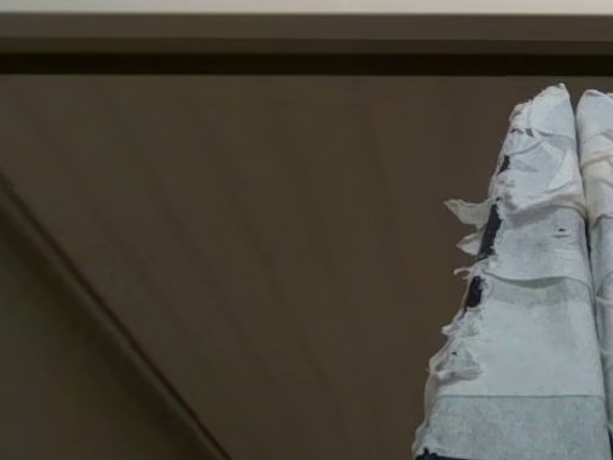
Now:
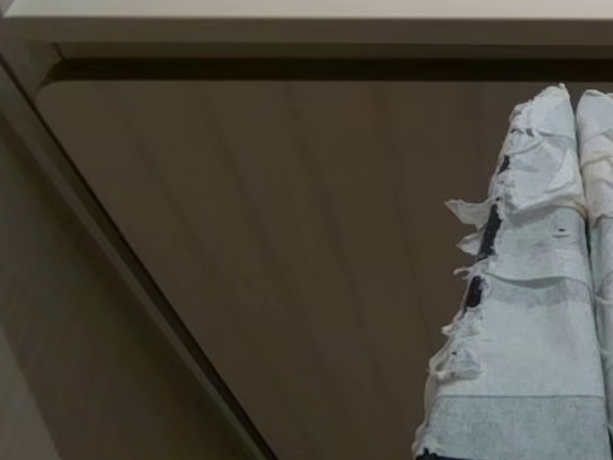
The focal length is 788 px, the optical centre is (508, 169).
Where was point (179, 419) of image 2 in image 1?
[123, 413]
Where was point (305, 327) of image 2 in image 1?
[235, 321]
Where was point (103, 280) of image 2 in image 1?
[35, 274]
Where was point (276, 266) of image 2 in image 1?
[198, 260]
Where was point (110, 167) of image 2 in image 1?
[24, 161]
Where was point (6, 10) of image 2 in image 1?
out of view
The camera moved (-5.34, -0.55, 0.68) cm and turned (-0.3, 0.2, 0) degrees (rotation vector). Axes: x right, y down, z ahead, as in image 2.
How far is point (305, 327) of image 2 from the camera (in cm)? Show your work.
Same point in image 1: (235, 321)
Lens distortion: small
With the camera's turn undone = (235, 321) rotated by (0.3, -0.2, 0) degrees = (232, 317)
Disparity in x = 232 − 305 = -73 px
Pixels from centre = 232 − 508 = -276 px
Depth = (focal length × move right − pixels from centre × move ahead) ÷ disparity = (788 × (-5.34) − (-276) × 0.68) ÷ (-73) = (-4207.92 − (-187.68)) ÷ (-73) = -4020.24 ÷ (-73) = 55.1 cm
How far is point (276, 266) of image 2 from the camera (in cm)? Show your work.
Same point in image 1: (198, 260)
Lens distortion: small
With the camera's turn undone = (198, 260) rotated by (0.3, -0.2, 0) degrees = (195, 256)
Disparity in x = 195 − 276 = -81 px
Pixels from centre = 195 − 508 = -313 px
Depth = (focal length × move right − pixels from centre × move ahead) ÷ disparity = (788 × (-5.34) − (-313) × 0.68) ÷ (-81) = (-4207.92 − (-212.84)) ÷ (-81) = -3995.08 ÷ (-81) = 49.3 cm
